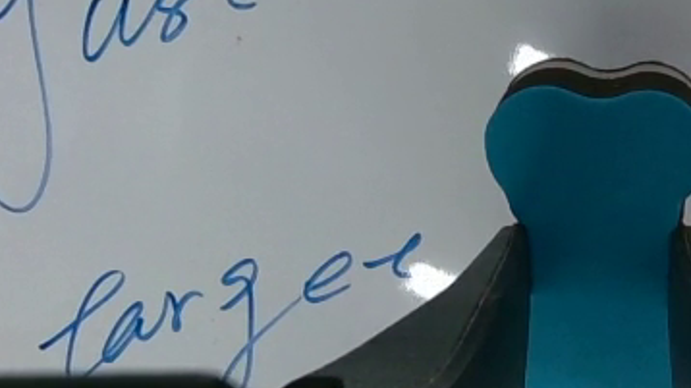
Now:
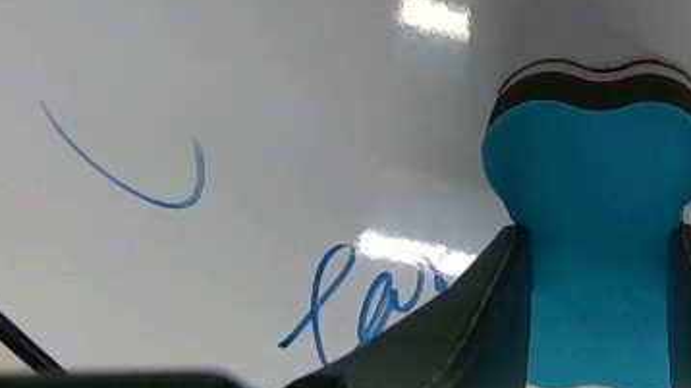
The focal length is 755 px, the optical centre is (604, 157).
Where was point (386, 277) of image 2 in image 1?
out of view
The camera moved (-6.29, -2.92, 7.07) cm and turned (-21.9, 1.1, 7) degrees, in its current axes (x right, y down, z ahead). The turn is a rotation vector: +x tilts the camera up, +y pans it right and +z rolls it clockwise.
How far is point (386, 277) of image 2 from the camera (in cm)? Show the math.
Same point in image 1: out of view, so can't triangulate
Depth by eye ≈ 17.7 cm
